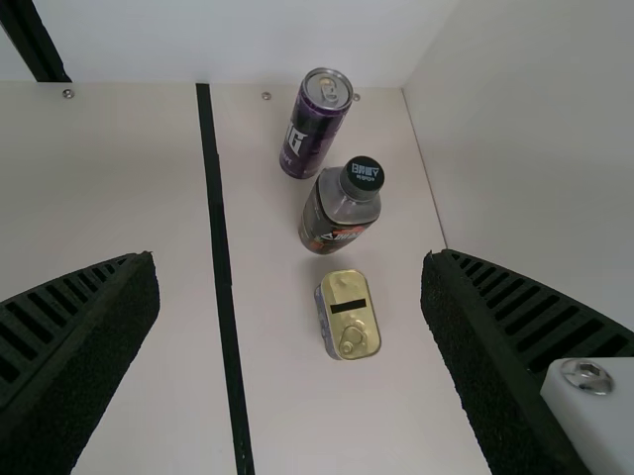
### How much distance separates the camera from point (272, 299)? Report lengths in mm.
About 470 millimeters.

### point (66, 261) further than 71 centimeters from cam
No.

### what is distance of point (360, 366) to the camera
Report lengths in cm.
About 46.7 centimeters.

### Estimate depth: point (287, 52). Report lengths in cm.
About 52.4 centimeters.

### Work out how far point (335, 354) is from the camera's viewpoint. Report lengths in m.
About 0.432 meters.

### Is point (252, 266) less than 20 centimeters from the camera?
No.

